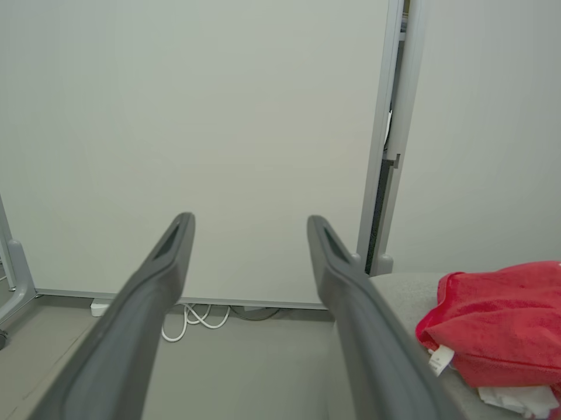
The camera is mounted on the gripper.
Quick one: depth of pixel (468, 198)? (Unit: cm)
about 71.3 centimeters
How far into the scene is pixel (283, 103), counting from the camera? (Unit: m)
about 0.630 meters
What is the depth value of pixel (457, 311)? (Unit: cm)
about 32.7 centimeters
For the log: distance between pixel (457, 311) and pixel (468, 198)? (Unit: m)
about 0.482 meters
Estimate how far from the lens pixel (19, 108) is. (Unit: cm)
about 61.4 centimeters
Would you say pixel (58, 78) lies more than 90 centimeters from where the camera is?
no
